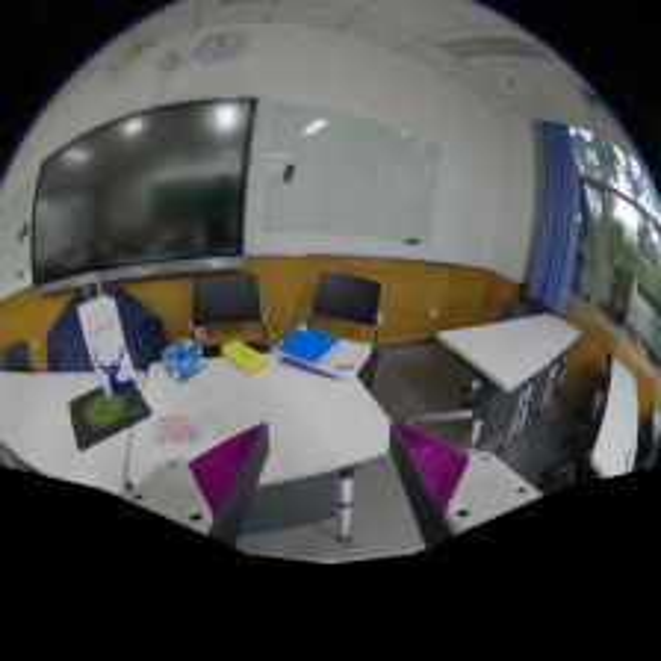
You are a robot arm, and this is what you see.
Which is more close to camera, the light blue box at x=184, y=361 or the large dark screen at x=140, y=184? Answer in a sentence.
In the depth comparison of the light blue box at x=184, y=361 and the large dark screen at x=140, y=184, the closer one is the light blue box.
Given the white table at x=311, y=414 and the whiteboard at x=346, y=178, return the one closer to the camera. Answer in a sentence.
In the comparison between the white table at x=311, y=414 and the whiteboard at x=346, y=178, the closer to the camera is the white table.
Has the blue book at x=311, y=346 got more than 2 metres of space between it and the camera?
No
